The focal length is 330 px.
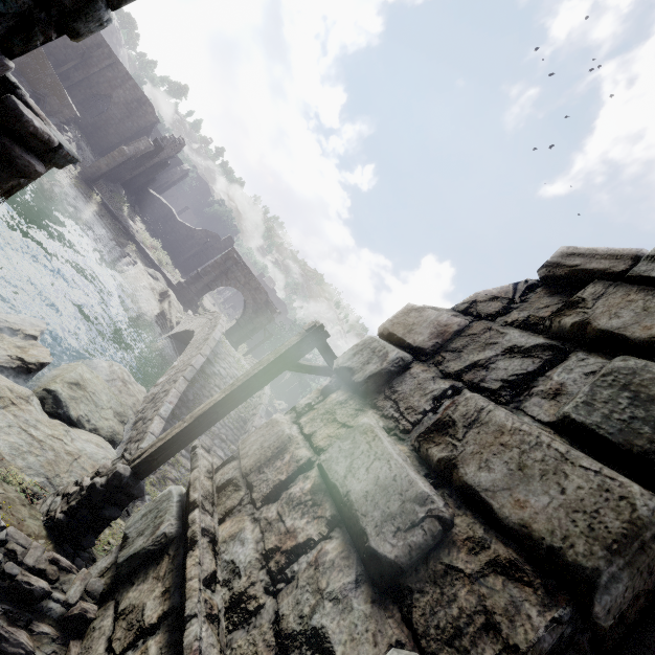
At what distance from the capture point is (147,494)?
8.62 m

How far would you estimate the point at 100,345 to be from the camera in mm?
15241

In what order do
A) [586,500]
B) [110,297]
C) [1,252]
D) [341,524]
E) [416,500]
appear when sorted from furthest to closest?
1. [110,297]
2. [1,252]
3. [341,524]
4. [416,500]
5. [586,500]

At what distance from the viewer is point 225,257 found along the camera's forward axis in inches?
1181

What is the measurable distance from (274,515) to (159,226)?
124 ft

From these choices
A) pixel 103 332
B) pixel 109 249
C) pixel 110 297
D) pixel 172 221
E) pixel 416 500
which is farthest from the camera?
pixel 172 221

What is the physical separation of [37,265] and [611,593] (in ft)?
66.1

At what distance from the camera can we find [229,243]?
39.8 m

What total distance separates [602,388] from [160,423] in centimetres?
1044

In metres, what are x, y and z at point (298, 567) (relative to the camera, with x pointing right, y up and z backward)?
(-0.17, -1.45, -2.01)

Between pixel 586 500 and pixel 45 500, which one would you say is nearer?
pixel 586 500

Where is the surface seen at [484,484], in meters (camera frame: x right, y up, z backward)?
(0.83, -0.83, -1.76)

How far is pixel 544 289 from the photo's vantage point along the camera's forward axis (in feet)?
9.28

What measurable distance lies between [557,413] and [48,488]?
739cm

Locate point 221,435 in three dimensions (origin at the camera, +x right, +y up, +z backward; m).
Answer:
(-4.09, -4.17, -12.87)

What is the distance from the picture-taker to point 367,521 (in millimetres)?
1936

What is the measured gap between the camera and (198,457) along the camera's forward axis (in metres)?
3.19

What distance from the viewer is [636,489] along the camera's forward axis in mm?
1429

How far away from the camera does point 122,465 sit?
190 inches

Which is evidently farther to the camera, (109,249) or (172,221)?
(172,221)

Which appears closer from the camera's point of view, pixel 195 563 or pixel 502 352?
pixel 195 563

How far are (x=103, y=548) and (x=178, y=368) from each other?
8388 millimetres

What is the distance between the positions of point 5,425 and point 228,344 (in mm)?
12111
